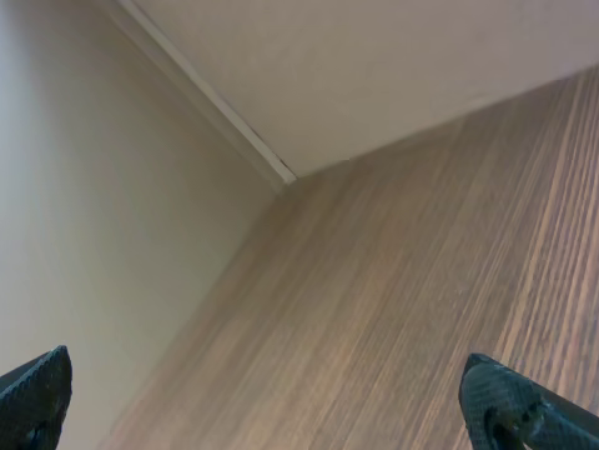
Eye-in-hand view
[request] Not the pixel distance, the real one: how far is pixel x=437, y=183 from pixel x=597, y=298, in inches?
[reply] 8.7 in
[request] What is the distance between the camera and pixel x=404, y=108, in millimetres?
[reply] 555 mm
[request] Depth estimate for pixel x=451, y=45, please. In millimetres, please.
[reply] 463 mm
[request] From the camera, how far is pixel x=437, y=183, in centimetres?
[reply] 45.4 cm
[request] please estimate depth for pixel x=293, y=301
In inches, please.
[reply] 19.2 in
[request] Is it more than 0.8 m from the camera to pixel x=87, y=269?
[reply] No
